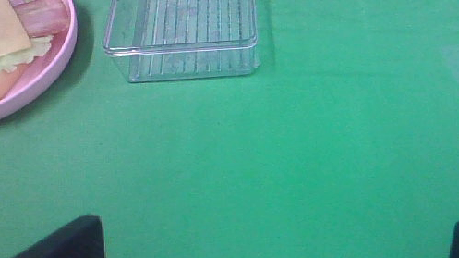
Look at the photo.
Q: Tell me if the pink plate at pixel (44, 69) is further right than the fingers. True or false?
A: False.
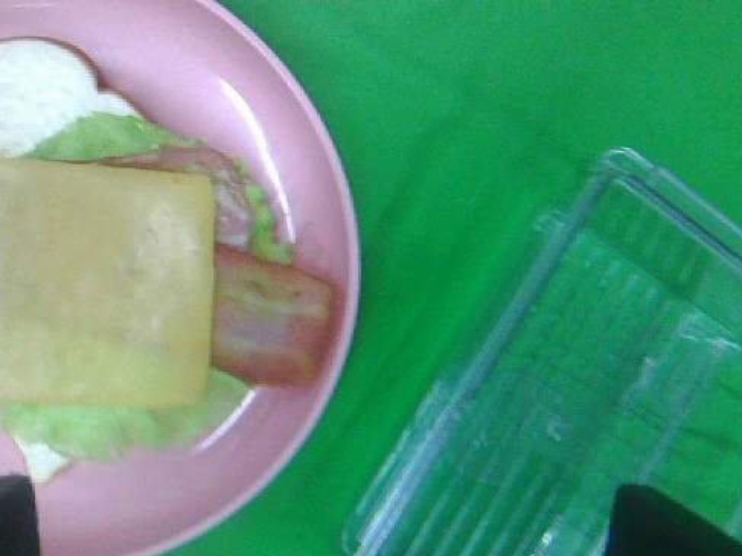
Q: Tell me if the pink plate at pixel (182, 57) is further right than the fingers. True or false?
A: False.
